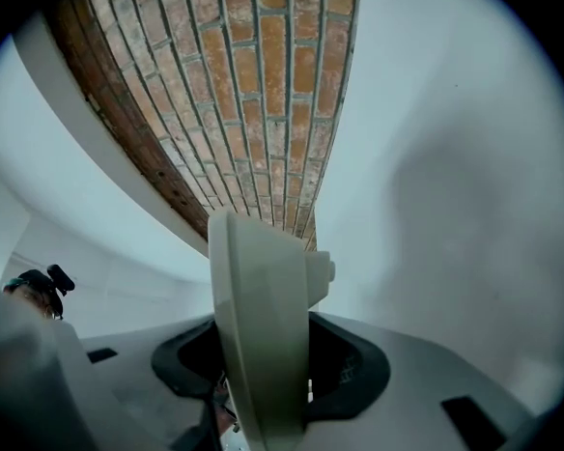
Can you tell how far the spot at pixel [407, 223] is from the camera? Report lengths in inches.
around 5.6 inches
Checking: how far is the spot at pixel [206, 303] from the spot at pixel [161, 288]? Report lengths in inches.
around 32.1 inches
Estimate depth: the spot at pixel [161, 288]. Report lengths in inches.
around 63.2 inches
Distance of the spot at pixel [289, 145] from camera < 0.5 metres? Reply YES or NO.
YES
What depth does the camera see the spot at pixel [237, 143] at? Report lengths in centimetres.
around 37.5 centimetres
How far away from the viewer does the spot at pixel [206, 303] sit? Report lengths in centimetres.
around 212.2 centimetres
